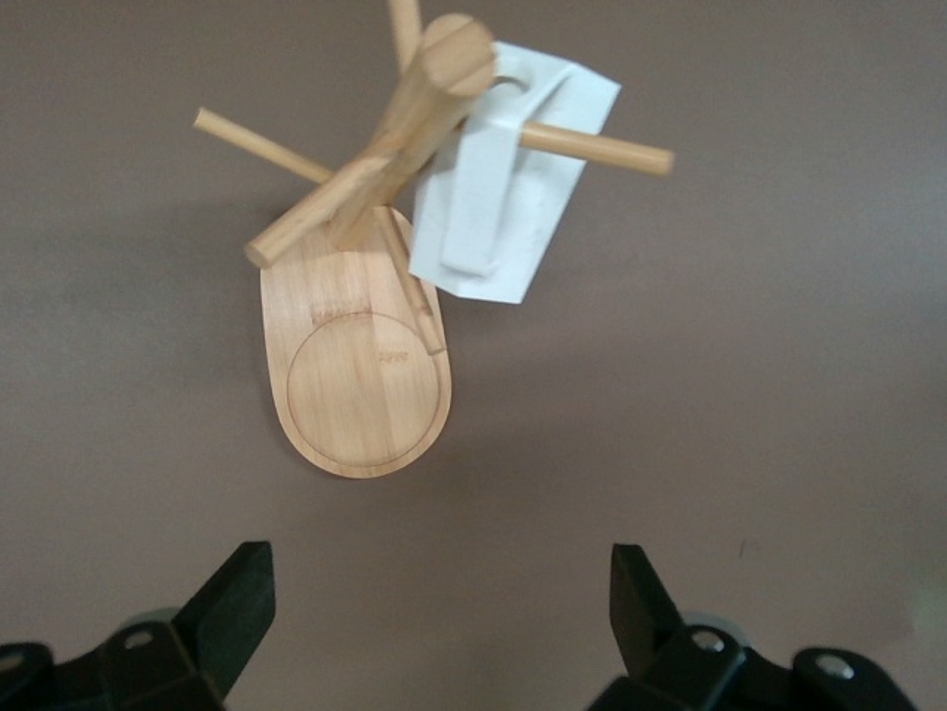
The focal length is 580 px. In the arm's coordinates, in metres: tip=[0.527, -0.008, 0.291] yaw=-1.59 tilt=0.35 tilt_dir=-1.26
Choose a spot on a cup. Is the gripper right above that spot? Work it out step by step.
Cup: at (505, 194)
Going straight down, the gripper lands at: (341, 452)
Error right in the image ≈ 0.040 m
Error up in the image ≈ 0.128 m
Image right, in the arm's axes = (cos(yaw), sin(yaw)) = (cos(-1.59), sin(-1.59)) = (-0.019, -1.000)
Image up, in the arm's axes = (-sin(yaw), cos(yaw)) = (1.000, -0.019)
Move = error right × image right + error up × image up = 0.040 × (-0.019, -1.000) + 0.128 × (1.000, -0.019) = (0.127, -0.042) m
Goal = tip + move = (0.527, -0.008) + (0.127, -0.042) = (0.654, -0.050) m
Distance to move = √(0.127² + (-0.042)²) = 0.134 m
Lined up (within 0.02 m)? 0.134 ≥ 0.02, so no
